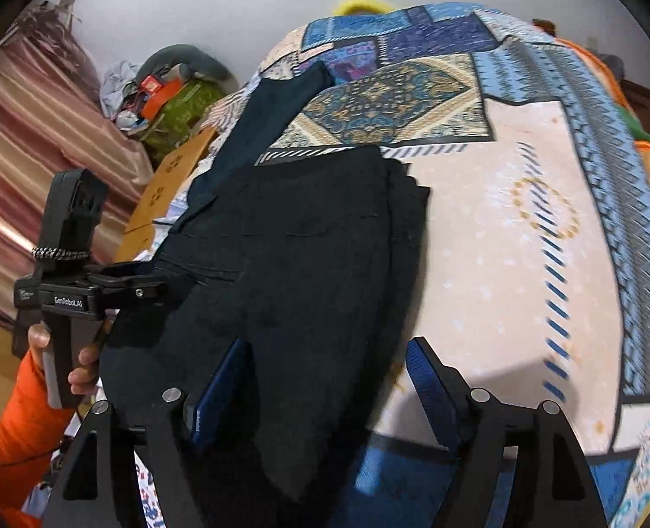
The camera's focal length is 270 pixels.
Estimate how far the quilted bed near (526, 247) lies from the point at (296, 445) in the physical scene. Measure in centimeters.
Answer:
14.9 centimetres
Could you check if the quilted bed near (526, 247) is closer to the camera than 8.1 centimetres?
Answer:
nope
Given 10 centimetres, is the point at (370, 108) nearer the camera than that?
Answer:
nope
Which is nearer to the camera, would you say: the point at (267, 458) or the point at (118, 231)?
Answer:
the point at (267, 458)
